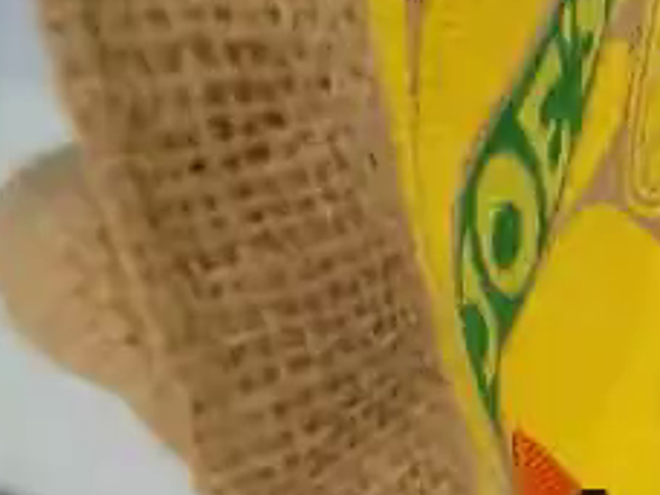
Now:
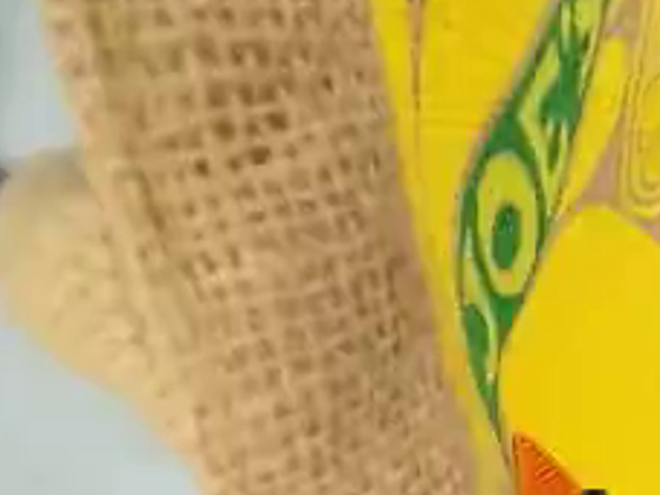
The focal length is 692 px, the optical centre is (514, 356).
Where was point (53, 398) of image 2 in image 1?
out of view
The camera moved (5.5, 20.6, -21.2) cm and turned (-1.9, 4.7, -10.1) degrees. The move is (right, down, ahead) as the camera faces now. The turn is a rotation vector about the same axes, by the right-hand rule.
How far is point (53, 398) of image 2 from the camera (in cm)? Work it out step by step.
Same point in image 1: out of view, so can't triangulate
Estimated depth ≈ 80.3 cm
